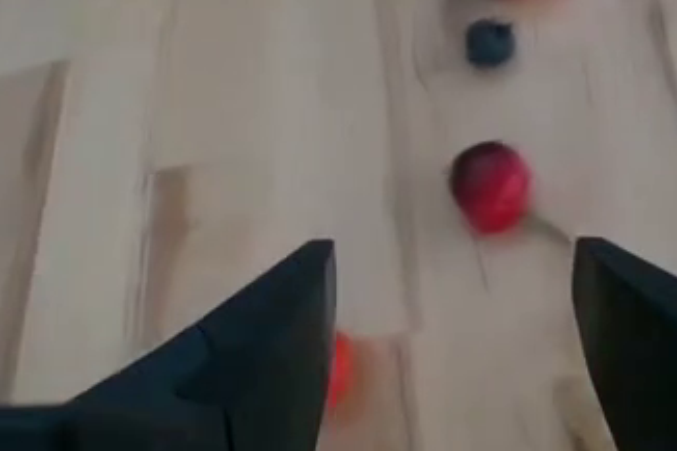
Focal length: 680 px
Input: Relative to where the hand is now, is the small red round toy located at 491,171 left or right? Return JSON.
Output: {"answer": "right"}
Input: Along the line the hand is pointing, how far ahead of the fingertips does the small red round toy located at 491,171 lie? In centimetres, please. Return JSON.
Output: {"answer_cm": 6.6}
